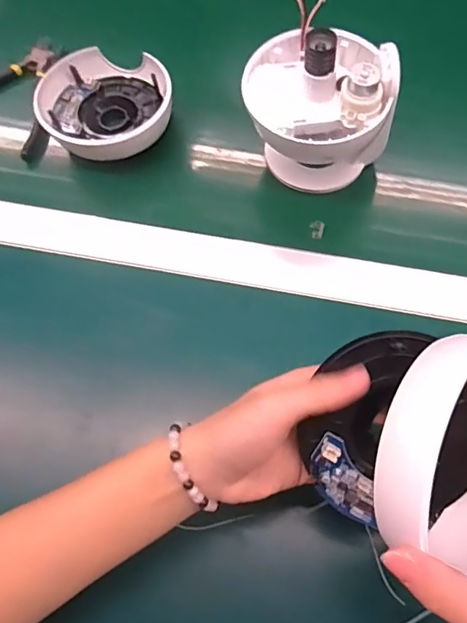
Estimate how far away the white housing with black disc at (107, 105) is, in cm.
45.4
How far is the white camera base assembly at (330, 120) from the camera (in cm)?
41.2
